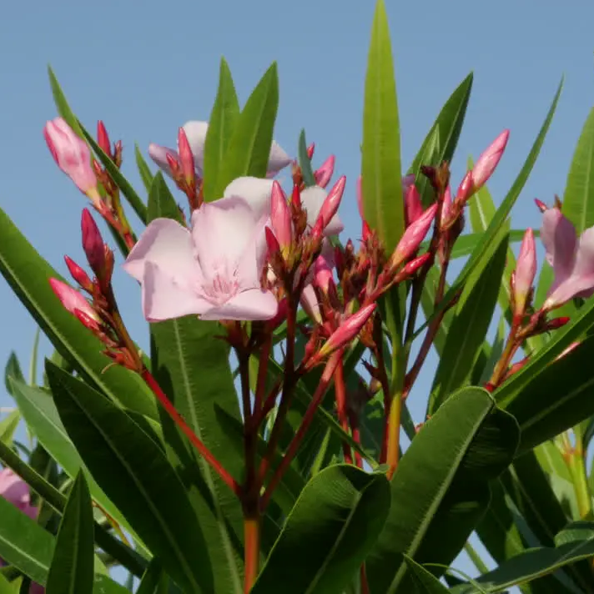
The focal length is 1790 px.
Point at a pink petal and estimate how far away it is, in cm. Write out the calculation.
Position in the image: (164, 251)
Edges: (129, 252), (194, 253)
Apparent size = sqrt((194 - 129)**2 + (253 - 252)**2) = 65 px
Real size ~ 1.9 cm
Depth = focal length * real size / apparent size = 1790 * 1.9 / 65 = 52.3 cm
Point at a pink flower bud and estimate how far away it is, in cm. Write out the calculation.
Position in the image: (523, 274)
Edges: (515, 315), (531, 229)
Apparent size = sqrt((531 - 515)**2 + (315 - 229)**2) = 87 px
Real size ~ 2.9 cm
Depth = focal length * real size / apparent size = 1790 * 2.9 / 87 = 59.7 cm
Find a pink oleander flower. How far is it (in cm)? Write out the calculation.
Position in the image: (205, 265)
Edges: (128, 274), (264, 256)
Apparent size = sqrt((264 - 128)**2 + (274 - 256)**2) = 137 px
Real size ~ 4.0 cm
Depth = focal length * real size / apparent size = 1790 * 4.0 / 137 = 52.3 cm
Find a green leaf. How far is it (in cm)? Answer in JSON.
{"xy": [32, 281], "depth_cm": 56.5}
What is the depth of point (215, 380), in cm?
54.5
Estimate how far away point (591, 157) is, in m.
0.69
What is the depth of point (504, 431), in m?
0.49
